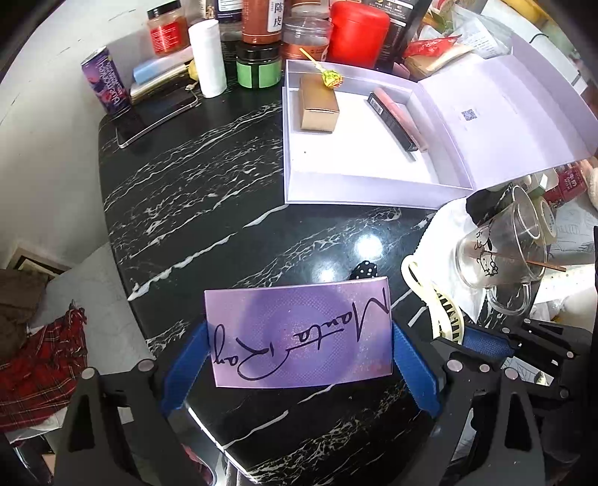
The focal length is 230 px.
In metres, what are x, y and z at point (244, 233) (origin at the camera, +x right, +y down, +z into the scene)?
(-0.054, -0.019, 0.227)

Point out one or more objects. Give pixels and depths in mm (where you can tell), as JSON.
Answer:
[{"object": "black marble table", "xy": [194, 194], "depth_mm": 234}, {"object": "white bottle", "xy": [207, 56]}, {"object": "phone", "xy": [157, 112], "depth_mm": 264}, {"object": "lollipop", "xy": [330, 78], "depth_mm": 231}, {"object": "dark slim box", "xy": [396, 116], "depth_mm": 266}, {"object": "purple can", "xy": [104, 82]}]

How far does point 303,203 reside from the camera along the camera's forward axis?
240mm

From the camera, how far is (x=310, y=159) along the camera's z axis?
0.255m

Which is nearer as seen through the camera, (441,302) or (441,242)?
(441,302)

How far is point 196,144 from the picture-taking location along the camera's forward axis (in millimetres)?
253

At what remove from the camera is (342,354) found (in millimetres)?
96

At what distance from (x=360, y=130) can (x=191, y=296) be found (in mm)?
296

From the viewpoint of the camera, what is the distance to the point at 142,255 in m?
0.209

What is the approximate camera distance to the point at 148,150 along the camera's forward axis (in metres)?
0.247

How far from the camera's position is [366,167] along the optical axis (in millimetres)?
261

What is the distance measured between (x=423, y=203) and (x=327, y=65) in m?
0.243

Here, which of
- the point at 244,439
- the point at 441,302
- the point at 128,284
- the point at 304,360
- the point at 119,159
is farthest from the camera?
the point at 119,159

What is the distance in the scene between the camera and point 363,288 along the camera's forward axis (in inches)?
4.01

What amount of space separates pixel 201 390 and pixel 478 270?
31.7 centimetres

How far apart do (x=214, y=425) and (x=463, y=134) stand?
0.451 m

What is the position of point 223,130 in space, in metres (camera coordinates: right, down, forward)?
(-0.100, -0.162, 0.263)

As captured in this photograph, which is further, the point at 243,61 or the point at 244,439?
the point at 243,61
